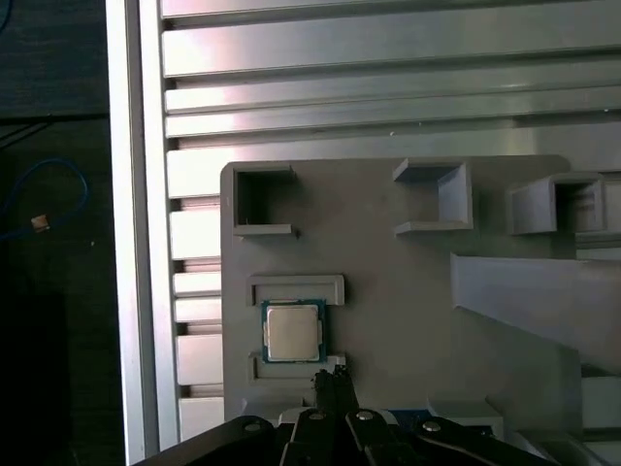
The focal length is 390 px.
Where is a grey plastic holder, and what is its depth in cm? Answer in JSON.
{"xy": [564, 201], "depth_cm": 21.8}
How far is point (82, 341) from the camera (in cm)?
111.4
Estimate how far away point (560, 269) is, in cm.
12.6
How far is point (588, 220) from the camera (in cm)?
20.2
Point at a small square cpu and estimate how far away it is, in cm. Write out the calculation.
Position in the image: (294, 324)
Opposite edges: (263, 331), (323, 331)
Size in the image = 323 - 263 = 60 px
Actual size ≈ 3.5 cm
Distance from the camera = focal length * actual size / size in the image = 390 * 3.5 / 60 = 22.8 cm
